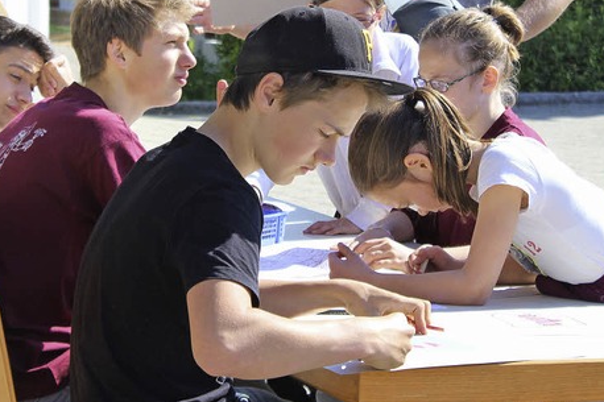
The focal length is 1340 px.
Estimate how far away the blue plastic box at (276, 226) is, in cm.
370.3
